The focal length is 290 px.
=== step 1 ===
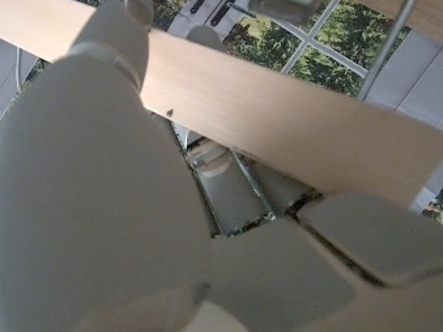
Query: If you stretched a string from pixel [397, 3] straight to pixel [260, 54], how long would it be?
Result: 193 mm
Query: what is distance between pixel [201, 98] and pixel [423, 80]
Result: 511 mm
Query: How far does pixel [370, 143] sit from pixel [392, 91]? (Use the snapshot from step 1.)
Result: 467 mm
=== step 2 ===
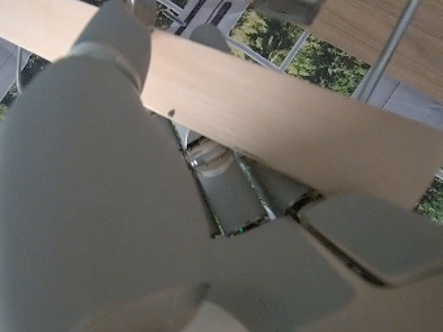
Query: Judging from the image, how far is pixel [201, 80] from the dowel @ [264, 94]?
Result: 27 mm
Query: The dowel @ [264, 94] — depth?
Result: 127 mm
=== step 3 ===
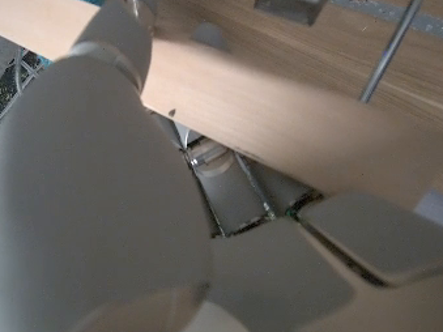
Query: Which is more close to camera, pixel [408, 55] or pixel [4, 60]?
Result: Pixel [408, 55]
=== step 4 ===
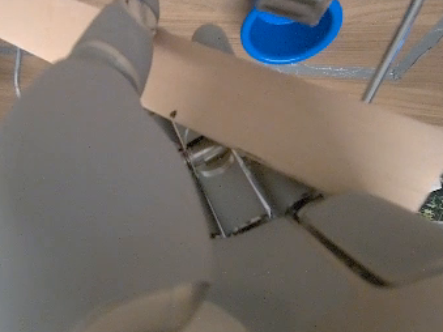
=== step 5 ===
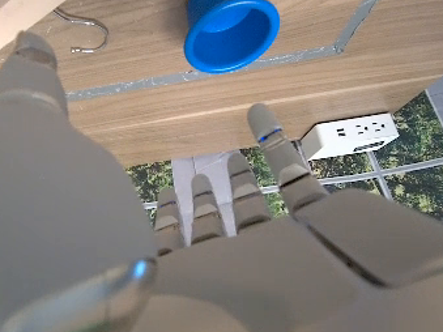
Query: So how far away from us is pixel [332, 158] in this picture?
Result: 679 mm
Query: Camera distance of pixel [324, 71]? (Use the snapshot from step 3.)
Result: 507 mm
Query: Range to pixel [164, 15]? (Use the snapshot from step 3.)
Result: 659 mm
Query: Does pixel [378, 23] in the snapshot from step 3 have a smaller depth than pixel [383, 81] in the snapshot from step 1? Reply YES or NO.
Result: YES
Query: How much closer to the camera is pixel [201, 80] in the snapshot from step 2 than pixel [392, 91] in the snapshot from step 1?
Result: 393 mm
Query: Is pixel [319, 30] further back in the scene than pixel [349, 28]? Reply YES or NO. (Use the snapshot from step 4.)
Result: NO
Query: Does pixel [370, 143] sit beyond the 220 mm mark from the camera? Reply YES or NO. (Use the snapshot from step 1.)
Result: NO
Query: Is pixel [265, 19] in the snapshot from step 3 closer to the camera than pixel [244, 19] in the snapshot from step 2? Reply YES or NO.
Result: YES
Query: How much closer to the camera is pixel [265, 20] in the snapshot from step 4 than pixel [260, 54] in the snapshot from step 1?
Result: 219 mm
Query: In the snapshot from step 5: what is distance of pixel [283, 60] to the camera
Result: 396 mm
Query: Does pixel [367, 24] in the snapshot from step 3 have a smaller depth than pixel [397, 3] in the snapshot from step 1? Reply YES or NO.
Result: YES
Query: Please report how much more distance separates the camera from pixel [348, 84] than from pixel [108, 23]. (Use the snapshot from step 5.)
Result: 233 mm
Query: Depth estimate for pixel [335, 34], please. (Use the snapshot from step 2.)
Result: 535 mm
